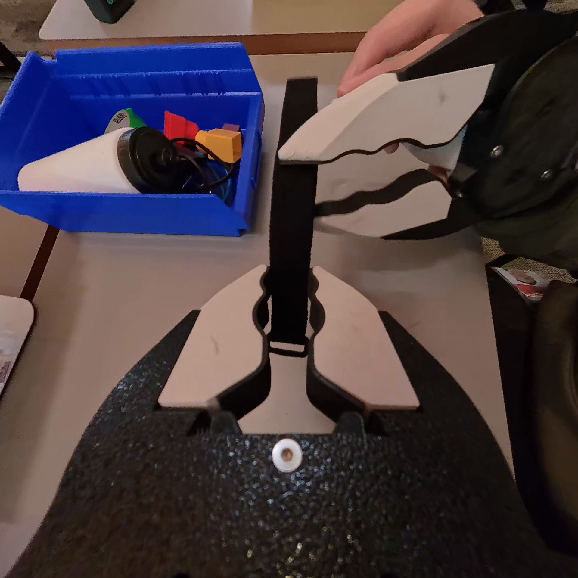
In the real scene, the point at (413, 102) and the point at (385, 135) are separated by 15 millimeters, point to point.
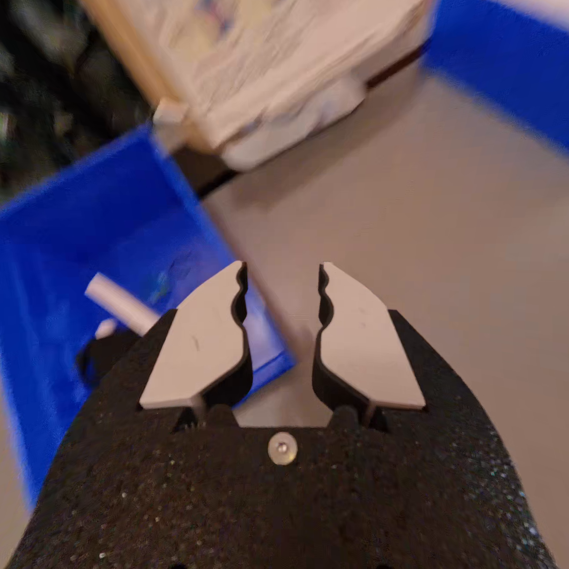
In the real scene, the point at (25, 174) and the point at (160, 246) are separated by 1847 millimeters, point to point.
